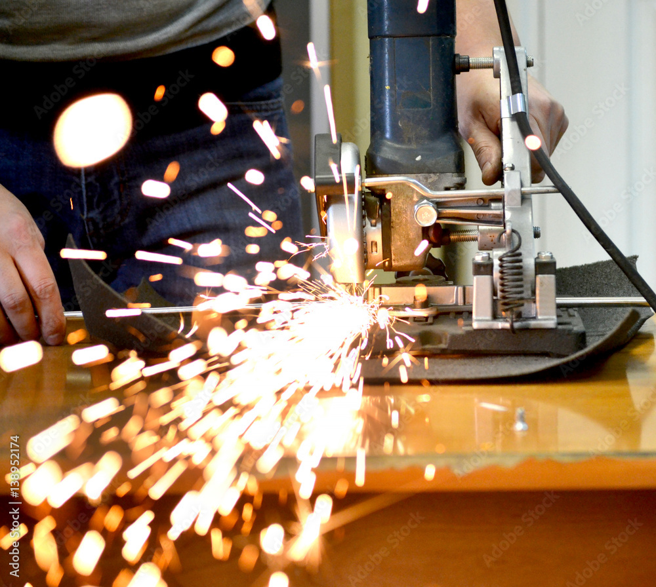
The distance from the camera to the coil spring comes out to 69.7 cm.
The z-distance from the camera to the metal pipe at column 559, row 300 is 78.1 cm.
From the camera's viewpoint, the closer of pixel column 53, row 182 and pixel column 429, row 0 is pixel column 429, row 0.
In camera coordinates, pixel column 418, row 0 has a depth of 72.7 cm.
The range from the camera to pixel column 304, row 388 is 65.7 cm.
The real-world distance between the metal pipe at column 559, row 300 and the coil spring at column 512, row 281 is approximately 10.2 cm.
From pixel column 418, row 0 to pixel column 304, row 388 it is 31.5 cm.
